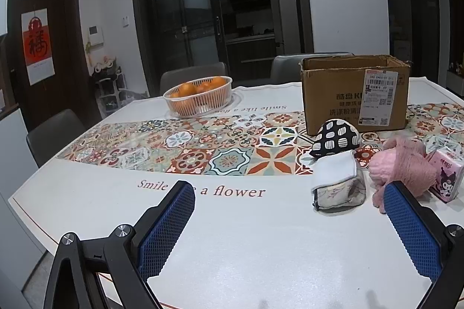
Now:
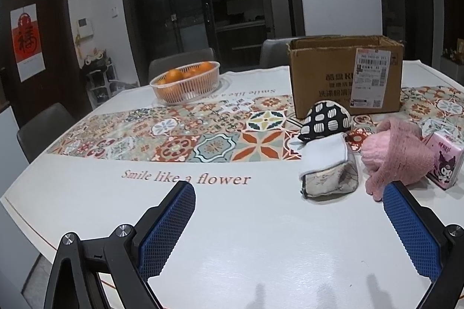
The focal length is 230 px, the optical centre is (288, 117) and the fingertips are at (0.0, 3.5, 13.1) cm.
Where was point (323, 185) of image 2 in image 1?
[334, 198]
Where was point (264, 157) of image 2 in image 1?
[278, 172]
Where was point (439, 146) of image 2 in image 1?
[441, 163]
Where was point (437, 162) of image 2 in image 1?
[439, 177]
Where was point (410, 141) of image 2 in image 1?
[414, 158]
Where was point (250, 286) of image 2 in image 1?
[262, 290]
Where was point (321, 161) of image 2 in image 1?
[332, 176]
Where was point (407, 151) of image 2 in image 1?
[411, 167]
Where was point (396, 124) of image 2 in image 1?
[401, 142]
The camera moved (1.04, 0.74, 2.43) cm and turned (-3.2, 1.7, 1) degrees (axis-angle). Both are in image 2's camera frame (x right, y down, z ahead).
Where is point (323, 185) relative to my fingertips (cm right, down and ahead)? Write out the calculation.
Match in image 1: (334, 198)
Lens distortion: small
With the camera's turn undone = (334, 198) rotated by (3.2, -1.7, -1) degrees = (327, 183)
Parallax in x = 327 − 323 = 4 px, too small to triangulate
Depth ≈ 28.3 cm
Right of the camera ≈ 4.4 cm
Down from the camera ≈ 8.7 cm
Offset = (right, down, depth) − fingertips = (4.4, 8.7, 28.3) − (0.0, 3.5, 13.1) = (4.4, 5.2, 15.2) cm
Between the fingers? no
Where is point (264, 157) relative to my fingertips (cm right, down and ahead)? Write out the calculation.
Match in image 1: (278, 172)
Lens distortion: small
With the camera's turn undone = (278, 172) rotated by (3.2, -1.7, -1) degrees = (272, 159)
Parallax in x = 272 − 264 = 8 px, too small to triangulate
Depth ≈ 38.3 cm
Right of the camera ≈ -4.1 cm
Down from the camera ≈ 6.8 cm
Offset = (right, down, depth) − fingertips = (-4.1, 6.8, 38.3) − (0.0, 3.5, 13.1) = (-4.1, 3.3, 25.2) cm
Between the fingers? no
